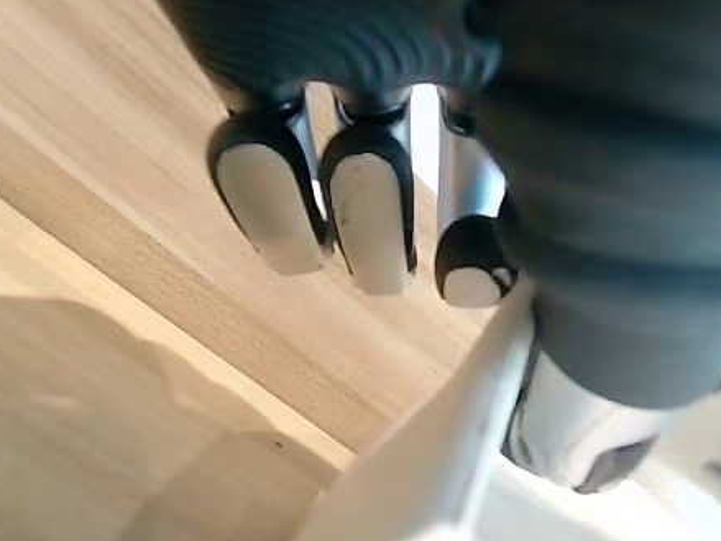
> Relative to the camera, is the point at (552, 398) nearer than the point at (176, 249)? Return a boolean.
true
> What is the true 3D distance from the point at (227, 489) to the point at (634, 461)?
2.8 inches
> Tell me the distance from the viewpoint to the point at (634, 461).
3.0 inches
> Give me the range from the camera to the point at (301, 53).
2.8 inches
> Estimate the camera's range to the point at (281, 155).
3.5 inches
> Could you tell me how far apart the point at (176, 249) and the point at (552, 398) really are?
3.0 inches
